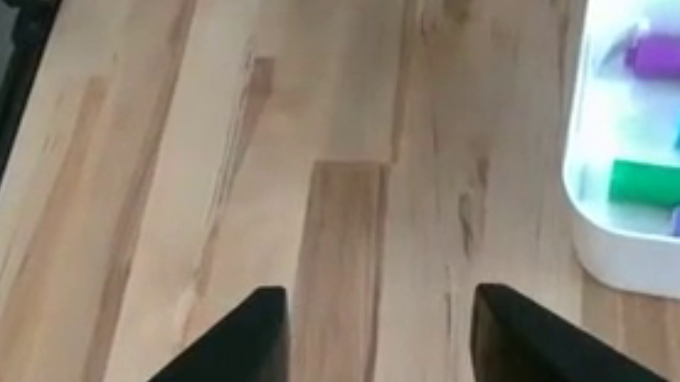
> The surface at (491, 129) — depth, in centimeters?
approximately 39.7 cm
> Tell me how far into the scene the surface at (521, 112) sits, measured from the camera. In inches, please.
approximately 15.6 in
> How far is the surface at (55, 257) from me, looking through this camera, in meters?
approximately 0.416 m
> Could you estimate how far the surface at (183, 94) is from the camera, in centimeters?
approximately 44.2 cm
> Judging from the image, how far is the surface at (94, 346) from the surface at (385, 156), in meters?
approximately 0.172 m
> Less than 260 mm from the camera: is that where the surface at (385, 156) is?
nope
